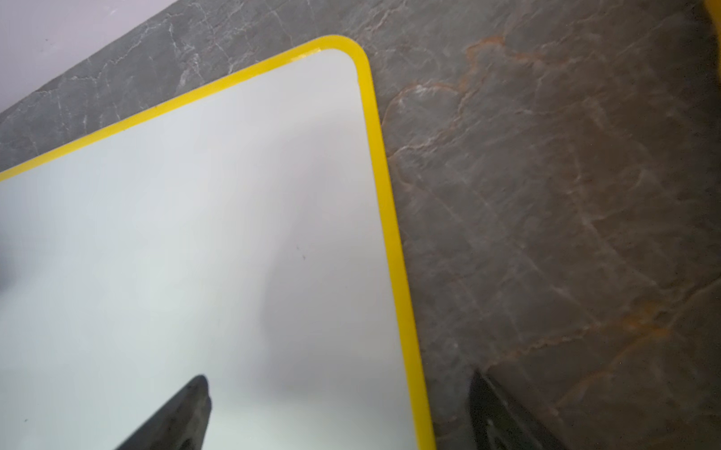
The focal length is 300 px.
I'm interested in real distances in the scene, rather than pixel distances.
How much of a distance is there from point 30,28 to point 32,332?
0.550ft

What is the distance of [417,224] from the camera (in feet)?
0.370

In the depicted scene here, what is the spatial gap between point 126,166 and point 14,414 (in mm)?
133

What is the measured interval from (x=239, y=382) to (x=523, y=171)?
0.424 feet

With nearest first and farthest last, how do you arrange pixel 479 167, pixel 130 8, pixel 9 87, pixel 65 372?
pixel 479 167, pixel 65 372, pixel 130 8, pixel 9 87

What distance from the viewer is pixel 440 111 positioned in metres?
0.118

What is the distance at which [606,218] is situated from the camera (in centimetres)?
10.0

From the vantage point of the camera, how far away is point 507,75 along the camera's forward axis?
0.115 m

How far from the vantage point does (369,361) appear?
107mm

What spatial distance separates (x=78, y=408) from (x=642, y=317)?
22.6 centimetres

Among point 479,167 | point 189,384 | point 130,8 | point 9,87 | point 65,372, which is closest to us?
point 189,384

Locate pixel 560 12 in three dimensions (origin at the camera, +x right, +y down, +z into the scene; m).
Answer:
(0.071, -0.072, 0.114)

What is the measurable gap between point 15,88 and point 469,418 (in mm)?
327

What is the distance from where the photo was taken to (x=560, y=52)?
0.112 metres

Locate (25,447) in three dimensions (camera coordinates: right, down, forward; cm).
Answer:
(-16.7, 10.3, 13.7)

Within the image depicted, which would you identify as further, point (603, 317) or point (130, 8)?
point (130, 8)

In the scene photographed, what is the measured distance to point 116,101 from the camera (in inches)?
6.68

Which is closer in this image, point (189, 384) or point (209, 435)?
point (189, 384)

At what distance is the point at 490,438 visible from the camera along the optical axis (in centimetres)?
9.4

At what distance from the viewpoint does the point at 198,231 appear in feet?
0.437

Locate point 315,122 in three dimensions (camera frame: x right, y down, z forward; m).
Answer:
(-0.020, -0.041, 0.128)

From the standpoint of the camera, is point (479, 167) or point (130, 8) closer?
point (479, 167)

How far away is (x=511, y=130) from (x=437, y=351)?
0.251 ft
